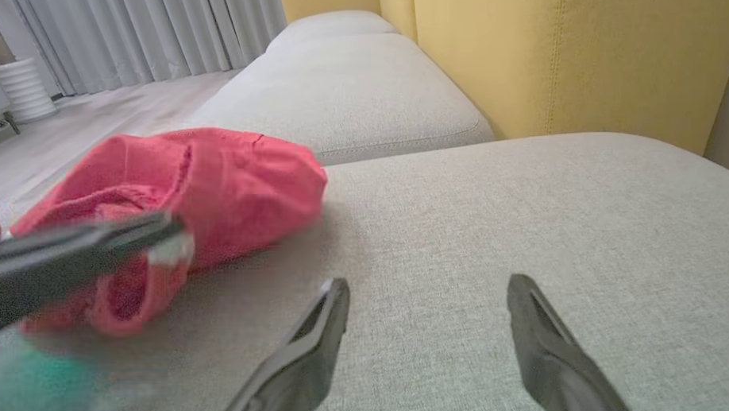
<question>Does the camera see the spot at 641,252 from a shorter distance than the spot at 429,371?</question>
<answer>No.</answer>
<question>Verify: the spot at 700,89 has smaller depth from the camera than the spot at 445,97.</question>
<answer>Yes.</answer>
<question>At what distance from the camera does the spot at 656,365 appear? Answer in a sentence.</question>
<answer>The distance between the lens and the spot at 656,365 is 6.0 in.</answer>
